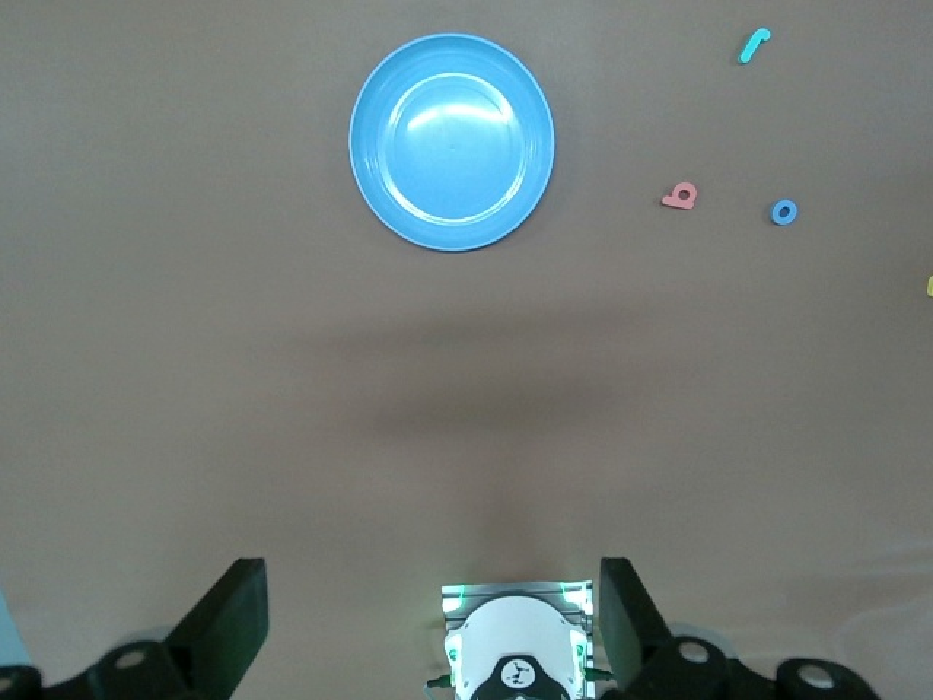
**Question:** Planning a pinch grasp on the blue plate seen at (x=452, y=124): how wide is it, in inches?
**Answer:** 7.7 in

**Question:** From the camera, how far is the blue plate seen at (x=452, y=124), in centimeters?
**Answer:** 55.2 cm

